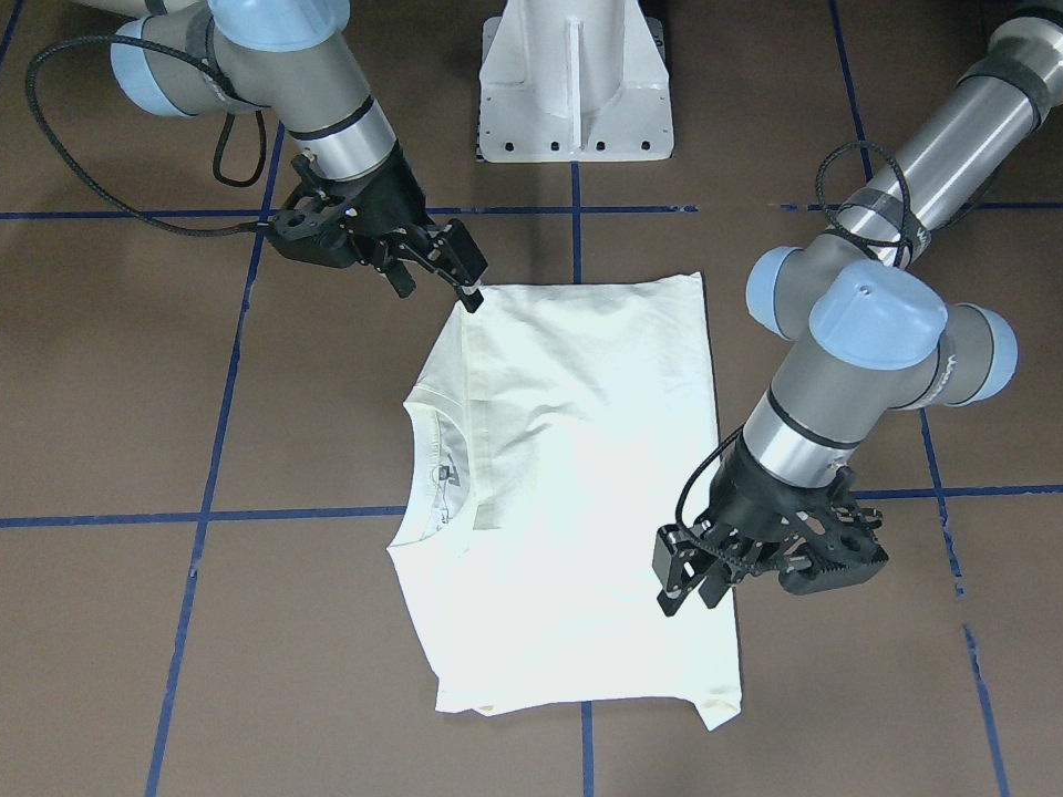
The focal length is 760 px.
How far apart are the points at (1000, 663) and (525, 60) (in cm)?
92.5
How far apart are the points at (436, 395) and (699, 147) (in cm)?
50.2
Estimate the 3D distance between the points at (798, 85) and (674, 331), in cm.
47.6
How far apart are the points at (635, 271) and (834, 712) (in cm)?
55.2
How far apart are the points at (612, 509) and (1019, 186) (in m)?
0.732
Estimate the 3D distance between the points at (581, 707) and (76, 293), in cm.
77.1
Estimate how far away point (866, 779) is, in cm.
73.1
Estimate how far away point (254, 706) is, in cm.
73.3
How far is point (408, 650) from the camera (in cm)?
76.4
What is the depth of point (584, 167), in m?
1.026
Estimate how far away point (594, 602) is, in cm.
78.7
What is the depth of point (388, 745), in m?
0.729
